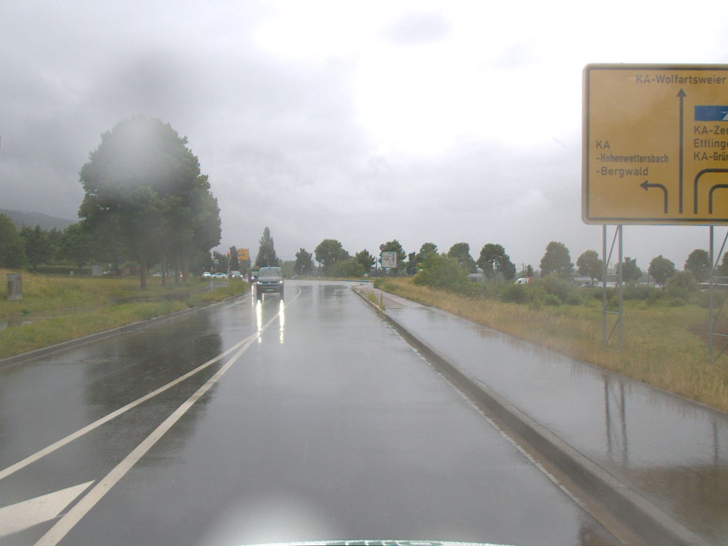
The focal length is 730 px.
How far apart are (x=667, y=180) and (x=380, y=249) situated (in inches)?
2307

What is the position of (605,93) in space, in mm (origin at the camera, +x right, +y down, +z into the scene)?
(4274, -3032, 13075)

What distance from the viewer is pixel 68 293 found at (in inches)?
1264

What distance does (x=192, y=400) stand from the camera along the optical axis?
877 cm

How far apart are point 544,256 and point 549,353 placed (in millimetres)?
1668

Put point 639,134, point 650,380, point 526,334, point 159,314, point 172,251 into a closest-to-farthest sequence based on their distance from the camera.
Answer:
point 650,380
point 639,134
point 526,334
point 159,314
point 172,251

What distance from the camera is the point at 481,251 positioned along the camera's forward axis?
44.7ft

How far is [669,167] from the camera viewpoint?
480 inches

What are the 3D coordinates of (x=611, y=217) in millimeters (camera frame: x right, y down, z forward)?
(4365, -927, 13071)

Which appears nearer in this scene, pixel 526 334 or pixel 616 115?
pixel 616 115

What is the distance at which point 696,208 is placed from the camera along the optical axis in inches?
515

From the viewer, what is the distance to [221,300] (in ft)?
136

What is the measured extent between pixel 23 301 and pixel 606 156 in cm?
2219

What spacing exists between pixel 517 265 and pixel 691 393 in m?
5.53

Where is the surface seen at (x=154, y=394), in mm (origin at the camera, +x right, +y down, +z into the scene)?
(-2676, 1479, 9333)

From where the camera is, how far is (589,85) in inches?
515

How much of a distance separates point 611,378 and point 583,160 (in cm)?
437

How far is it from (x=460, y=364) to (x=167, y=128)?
141 feet

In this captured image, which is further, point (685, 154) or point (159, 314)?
point (159, 314)

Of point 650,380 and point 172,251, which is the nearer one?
point 650,380

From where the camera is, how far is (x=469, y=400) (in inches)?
342

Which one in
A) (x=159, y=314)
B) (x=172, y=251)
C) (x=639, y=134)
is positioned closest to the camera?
(x=639, y=134)

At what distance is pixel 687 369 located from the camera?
28.1ft
